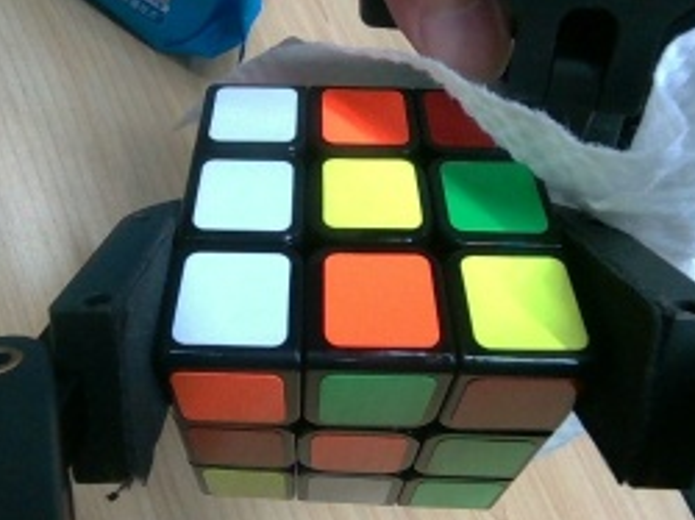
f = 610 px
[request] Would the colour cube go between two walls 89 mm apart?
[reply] Yes
